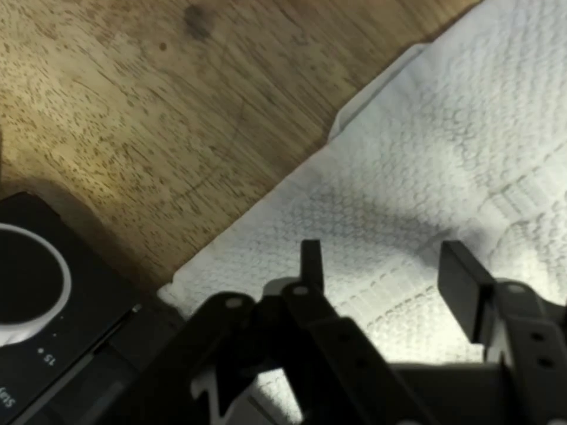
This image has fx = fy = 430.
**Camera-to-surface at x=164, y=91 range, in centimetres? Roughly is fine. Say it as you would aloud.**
Nineteen centimetres.

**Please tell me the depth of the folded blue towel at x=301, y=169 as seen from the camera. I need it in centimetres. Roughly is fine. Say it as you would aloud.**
Not in frame.

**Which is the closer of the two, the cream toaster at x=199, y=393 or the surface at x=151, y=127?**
Can't see any cream toaster.

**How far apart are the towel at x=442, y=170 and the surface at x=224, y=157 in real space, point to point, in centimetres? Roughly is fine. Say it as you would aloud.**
Nine centimetres.

